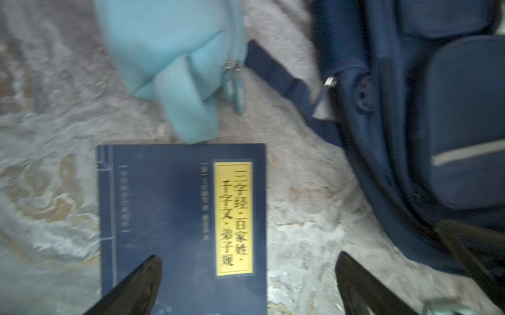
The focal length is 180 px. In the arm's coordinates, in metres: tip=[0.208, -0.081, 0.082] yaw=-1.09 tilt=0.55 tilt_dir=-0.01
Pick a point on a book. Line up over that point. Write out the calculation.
Book: at (177, 218)
Where the gripper would land: (226, 225)
Offset right in the image ≈ -0.040 m
Offset up in the image ≈ 0.007 m
Image right, in the arm's axes = (cos(yaw), sin(yaw)) = (cos(-1.09), sin(-1.09)) = (0.462, -0.887)
Image up, in the arm's axes = (-sin(yaw), cos(yaw)) = (0.887, 0.462)
Move = offset right × image right + offset up × image up = -0.040 × (0.462, -0.887) + 0.007 × (0.887, 0.462) = (-0.012, 0.039) m
Target = tip + move = (0.208, -0.081) + (-0.012, 0.039) = (0.196, -0.042) m
Distance to move = √((-0.012)² + 0.039²) = 0.041 m
Lined up to begin with (within 0.02 m)? 0.041 ≥ 0.02, so no
